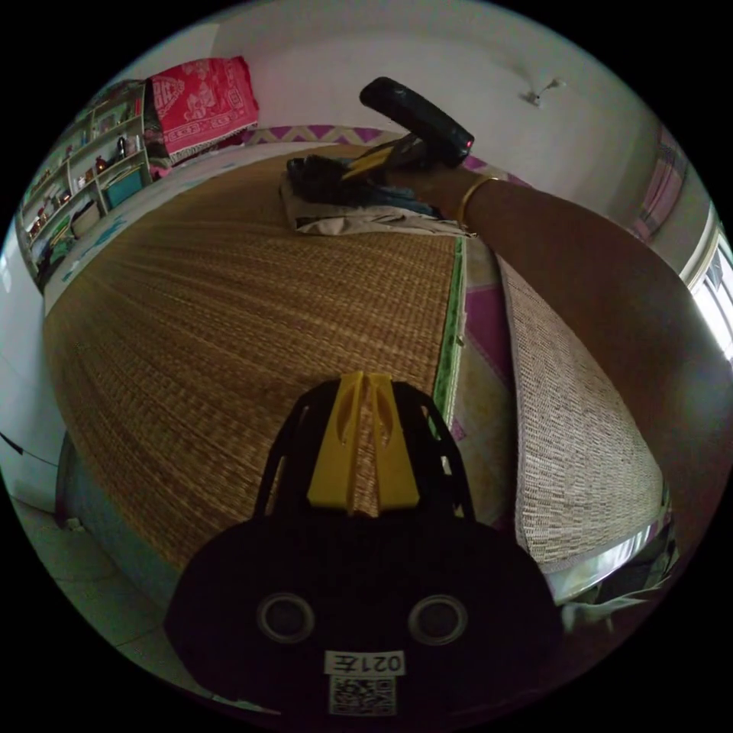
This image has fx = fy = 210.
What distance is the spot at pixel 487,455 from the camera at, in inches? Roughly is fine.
8 inches

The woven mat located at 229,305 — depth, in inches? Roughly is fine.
9 inches

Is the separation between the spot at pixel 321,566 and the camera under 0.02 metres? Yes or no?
no

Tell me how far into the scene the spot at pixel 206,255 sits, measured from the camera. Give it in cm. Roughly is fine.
27 centimetres

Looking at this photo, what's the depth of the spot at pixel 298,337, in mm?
217 millimetres

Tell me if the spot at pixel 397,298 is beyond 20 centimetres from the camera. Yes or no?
yes

